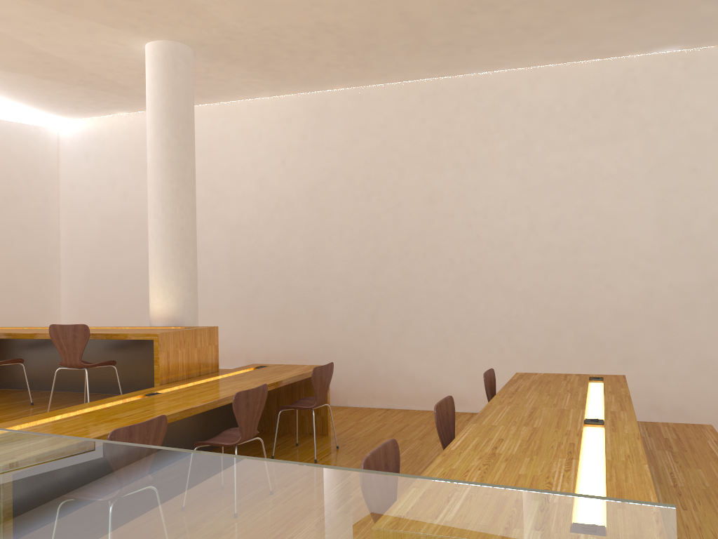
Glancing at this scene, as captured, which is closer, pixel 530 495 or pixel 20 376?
pixel 530 495

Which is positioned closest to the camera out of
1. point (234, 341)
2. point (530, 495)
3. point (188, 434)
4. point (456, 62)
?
point (530, 495)

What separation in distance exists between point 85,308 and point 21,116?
2574 millimetres

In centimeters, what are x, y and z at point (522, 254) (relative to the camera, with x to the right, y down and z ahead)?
(160, -15, 609)

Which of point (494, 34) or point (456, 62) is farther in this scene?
point (456, 62)

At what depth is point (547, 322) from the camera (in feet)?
19.7

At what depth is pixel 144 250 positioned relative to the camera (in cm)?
775

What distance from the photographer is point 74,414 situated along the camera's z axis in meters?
3.60

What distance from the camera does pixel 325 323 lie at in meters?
6.84

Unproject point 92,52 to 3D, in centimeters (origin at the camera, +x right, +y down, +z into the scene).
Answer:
(-252, -205, 589)

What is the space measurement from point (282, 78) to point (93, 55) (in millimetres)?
1835

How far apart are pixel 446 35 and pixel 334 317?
10.1 feet

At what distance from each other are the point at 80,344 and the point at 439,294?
342cm

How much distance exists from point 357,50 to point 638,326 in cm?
364

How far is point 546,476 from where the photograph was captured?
7.07ft

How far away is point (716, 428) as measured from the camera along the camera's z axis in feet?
17.9

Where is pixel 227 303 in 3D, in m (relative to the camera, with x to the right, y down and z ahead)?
(-1.54, 0.40, 7.30)

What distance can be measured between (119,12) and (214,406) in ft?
11.0

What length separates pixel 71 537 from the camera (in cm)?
218

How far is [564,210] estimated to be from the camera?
19.5 ft

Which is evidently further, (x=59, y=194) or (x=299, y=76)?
(x=59, y=194)

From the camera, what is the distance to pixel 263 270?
7132 mm

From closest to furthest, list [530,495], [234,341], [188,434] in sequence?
[530,495] → [188,434] → [234,341]
